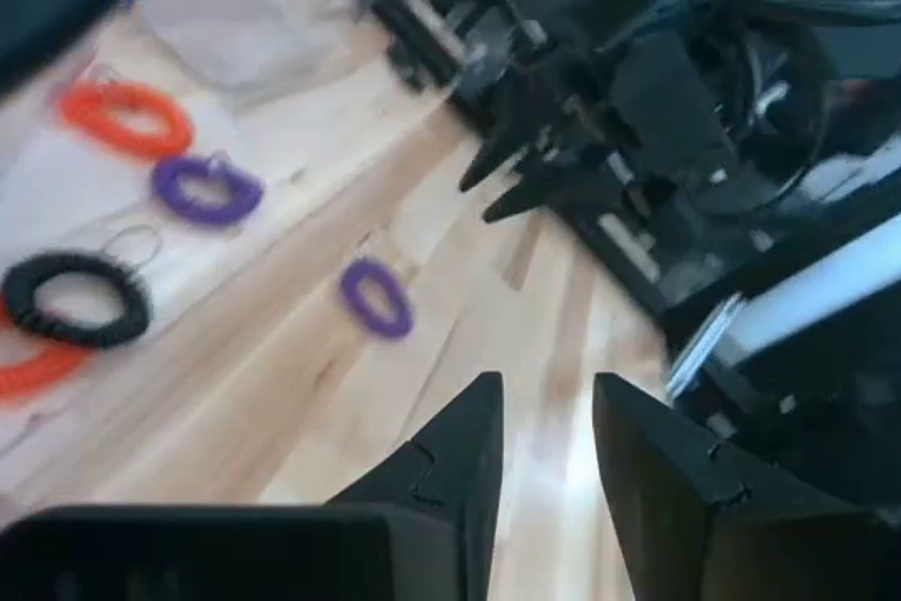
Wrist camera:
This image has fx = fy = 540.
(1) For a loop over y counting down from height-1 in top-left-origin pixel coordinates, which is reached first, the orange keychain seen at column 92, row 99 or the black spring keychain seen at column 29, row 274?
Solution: The black spring keychain
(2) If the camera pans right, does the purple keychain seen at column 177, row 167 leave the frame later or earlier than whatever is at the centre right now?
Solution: Earlier
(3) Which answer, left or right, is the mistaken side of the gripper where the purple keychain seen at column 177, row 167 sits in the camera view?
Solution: Right
